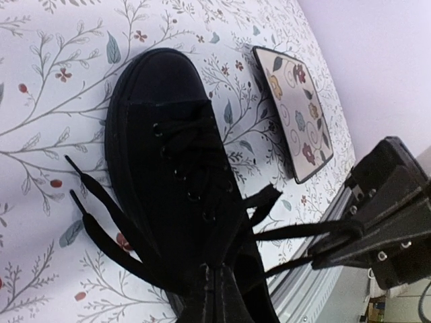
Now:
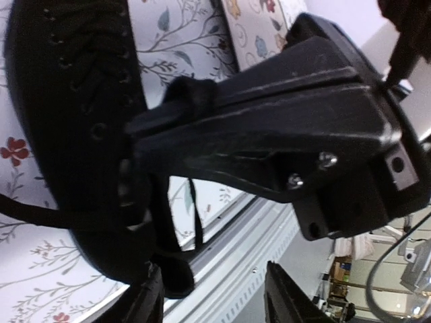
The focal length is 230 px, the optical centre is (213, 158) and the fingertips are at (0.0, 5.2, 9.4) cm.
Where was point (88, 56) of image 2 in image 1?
[203, 173]
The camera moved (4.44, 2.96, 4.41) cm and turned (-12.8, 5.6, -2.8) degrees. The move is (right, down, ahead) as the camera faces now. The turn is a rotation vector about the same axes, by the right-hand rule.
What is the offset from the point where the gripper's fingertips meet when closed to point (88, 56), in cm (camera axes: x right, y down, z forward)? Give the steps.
In image 1: (203, 173)
Lens distortion: too large to triangulate
Depth by eye ≈ 10.1 cm
Right of the camera ≈ -6.6 cm
Down from the camera ≈ -5.4 cm
Offset = (right, down, depth) - fingertips = (-6.6, -5.4, 10.1) - (0.0, 5.2, 9.4) = (-6.6, -10.6, 0.7) cm
Would closing now pinch that exact spot? no
